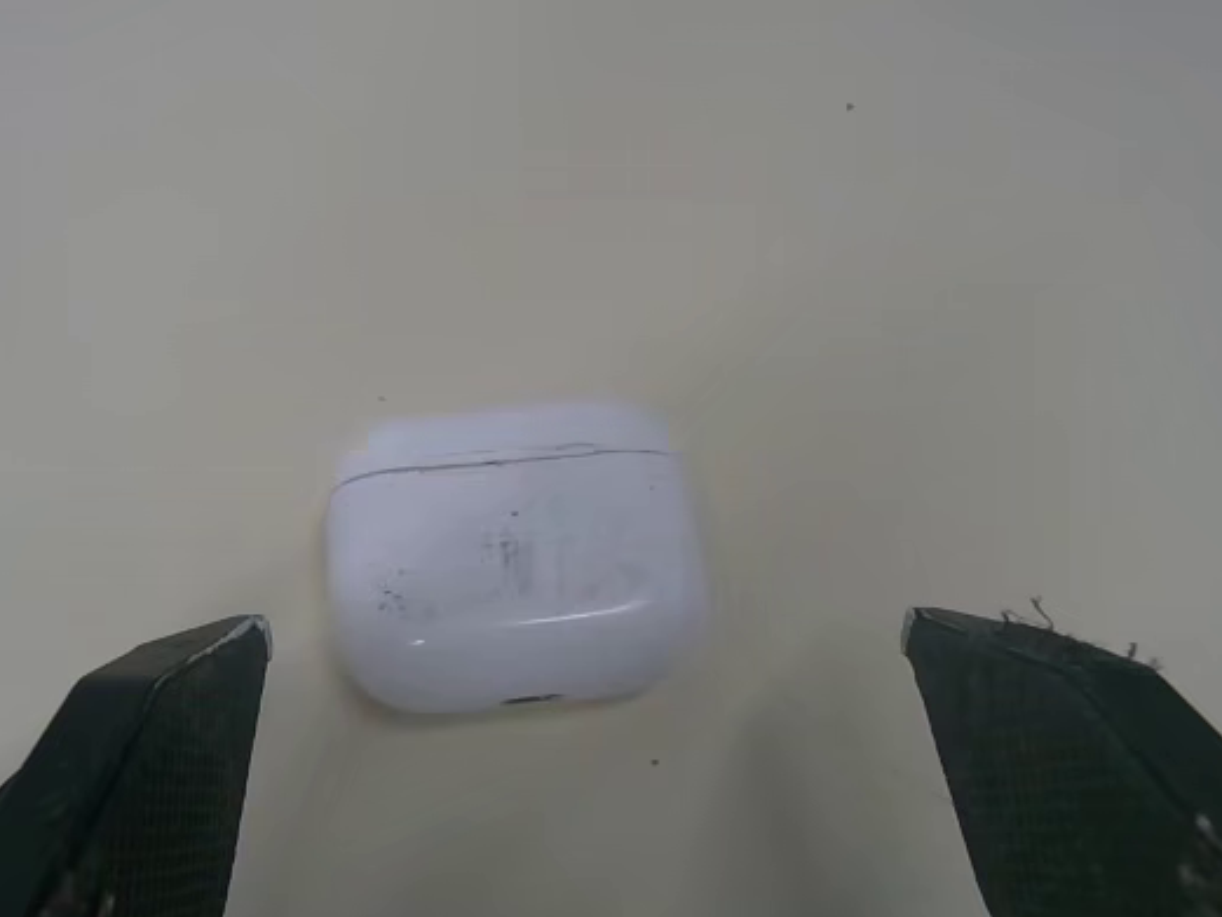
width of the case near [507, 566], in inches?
1.7 inches.
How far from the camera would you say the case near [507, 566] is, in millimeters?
106 millimeters.
